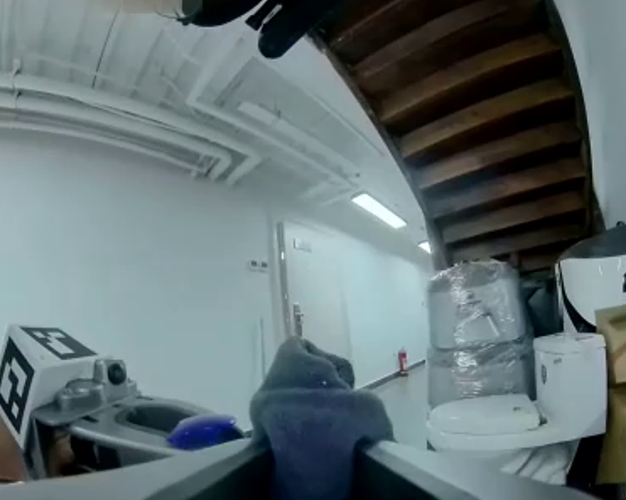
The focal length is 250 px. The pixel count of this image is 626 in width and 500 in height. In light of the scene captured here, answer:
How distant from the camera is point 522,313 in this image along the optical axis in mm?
988

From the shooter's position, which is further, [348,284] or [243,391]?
[348,284]

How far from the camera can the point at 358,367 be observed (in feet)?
9.280

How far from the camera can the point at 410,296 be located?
4.474 meters

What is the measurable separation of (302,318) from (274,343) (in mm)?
425

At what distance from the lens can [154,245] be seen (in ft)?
5.600

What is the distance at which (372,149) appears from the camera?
2.329 metres

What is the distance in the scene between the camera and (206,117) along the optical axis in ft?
6.018

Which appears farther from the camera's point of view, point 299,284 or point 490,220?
point 299,284

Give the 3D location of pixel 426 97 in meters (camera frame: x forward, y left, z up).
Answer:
(1.403, -0.651, 0.939)

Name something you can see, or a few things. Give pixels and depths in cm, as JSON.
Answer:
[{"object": "cloth", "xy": [304, 428], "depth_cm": 8.0}]

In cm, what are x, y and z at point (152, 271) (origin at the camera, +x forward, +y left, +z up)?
(163.9, 112.3, -10.7)

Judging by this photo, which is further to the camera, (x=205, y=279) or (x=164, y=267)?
(x=205, y=279)

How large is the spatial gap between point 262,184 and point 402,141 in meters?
1.481

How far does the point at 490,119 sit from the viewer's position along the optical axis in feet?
4.337

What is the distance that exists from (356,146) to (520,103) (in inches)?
60.47

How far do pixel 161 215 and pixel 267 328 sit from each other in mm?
1260

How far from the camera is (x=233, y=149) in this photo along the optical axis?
1.960 meters
